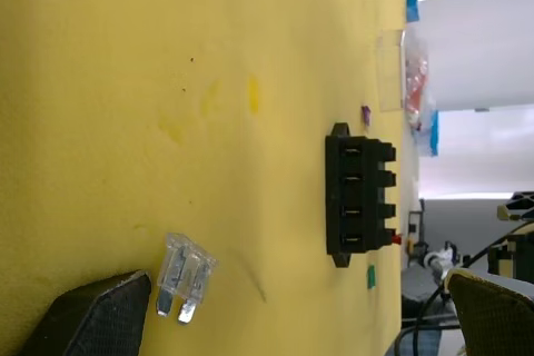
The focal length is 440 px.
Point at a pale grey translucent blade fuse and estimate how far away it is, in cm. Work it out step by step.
Location: (184, 276)
Edges: (166, 315), (194, 242)
Size in the image = √((194 - 166)² + (315 - 242)²) = 78 px
True size ≈ 2.0 cm
Distance = focal length × true size / size in the image = 440 × 2.0 / 78 = 11.3 cm
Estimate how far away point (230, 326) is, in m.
0.131
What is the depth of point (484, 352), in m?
0.084
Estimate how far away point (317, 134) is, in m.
0.217
